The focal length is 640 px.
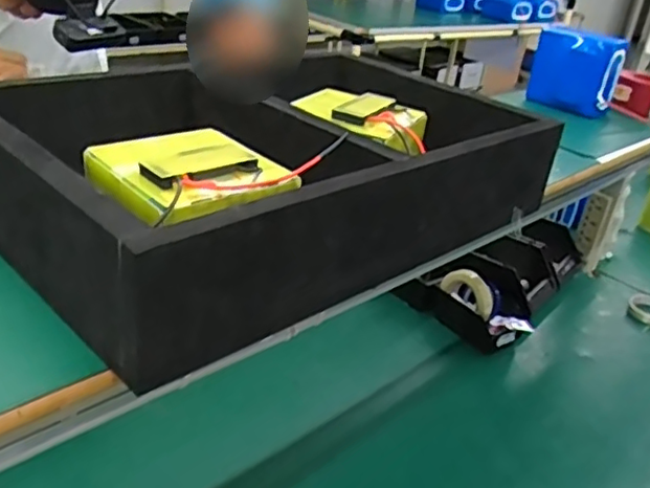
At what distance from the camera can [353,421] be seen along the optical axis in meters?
1.149

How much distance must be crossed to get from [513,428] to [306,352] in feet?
1.324

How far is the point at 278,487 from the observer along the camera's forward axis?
0.995m

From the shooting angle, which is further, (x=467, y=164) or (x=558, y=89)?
(x=558, y=89)

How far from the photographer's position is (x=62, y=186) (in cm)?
44.9

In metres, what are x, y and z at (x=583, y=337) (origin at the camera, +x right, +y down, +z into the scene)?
(0.584, 0.212, 1.454)

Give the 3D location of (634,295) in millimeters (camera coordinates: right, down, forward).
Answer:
(764, 128, 1585)

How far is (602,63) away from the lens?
1.249 metres

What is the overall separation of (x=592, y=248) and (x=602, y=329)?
26.1cm

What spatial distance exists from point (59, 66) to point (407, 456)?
0.947 meters

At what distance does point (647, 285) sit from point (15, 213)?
1.621 m

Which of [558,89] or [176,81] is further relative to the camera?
[558,89]

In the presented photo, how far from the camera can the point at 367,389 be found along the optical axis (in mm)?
1229

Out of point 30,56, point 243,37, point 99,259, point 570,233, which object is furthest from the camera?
point 243,37

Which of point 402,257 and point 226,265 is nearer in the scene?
point 226,265

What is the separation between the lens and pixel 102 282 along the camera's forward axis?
43.4cm

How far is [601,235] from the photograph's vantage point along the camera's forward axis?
1669 millimetres

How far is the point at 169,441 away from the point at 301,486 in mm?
217

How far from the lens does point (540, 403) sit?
120.6 cm

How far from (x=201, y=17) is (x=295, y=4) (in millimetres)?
455

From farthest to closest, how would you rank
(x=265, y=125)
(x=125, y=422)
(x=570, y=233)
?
(x=570, y=233)
(x=125, y=422)
(x=265, y=125)

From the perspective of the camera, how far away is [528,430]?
112.9 cm

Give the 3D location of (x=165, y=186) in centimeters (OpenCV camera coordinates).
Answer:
(-13.1, -4.7, 53.4)
